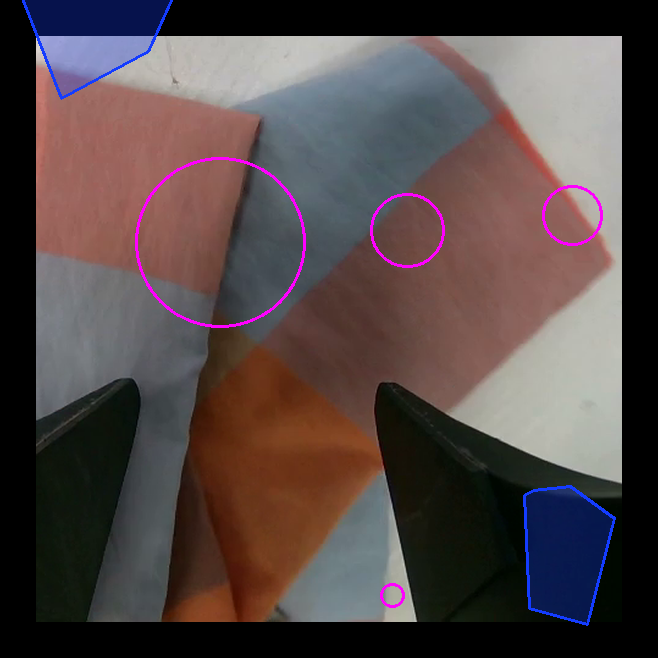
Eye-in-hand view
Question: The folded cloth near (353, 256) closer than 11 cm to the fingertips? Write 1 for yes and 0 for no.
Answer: 1

